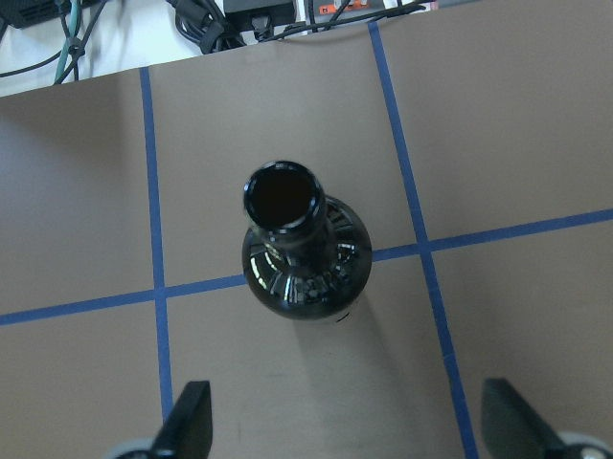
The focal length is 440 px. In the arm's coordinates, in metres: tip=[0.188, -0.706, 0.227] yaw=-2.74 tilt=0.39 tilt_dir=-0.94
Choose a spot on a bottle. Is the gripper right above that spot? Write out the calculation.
Bottle: at (307, 251)
Where the gripper would land: (349, 368)
Offset right in the image ≈ -0.014 m
Offset up in the image ≈ 0.052 m
Image right, in the arm's axes = (cos(yaw), sin(yaw)) = (cos(-2.74), sin(-2.74)) = (-0.920, -0.391)
Image up, in the arm's axes = (-sin(yaw), cos(yaw)) = (0.391, -0.920)
Move = offset right · image right + offset up · image up = -0.014 · (-0.920, -0.391) + 0.052 · (0.391, -0.920) = (0.033, -0.042) m
New position = tip + move = (0.188, -0.706) + (0.033, -0.042) = (0.221, -0.748) m
Length of the move = √(0.033² + (-0.042)²) = 0.053 m
Lined up (within 0.02 m)? 0.053 ≥ 0.02, so no
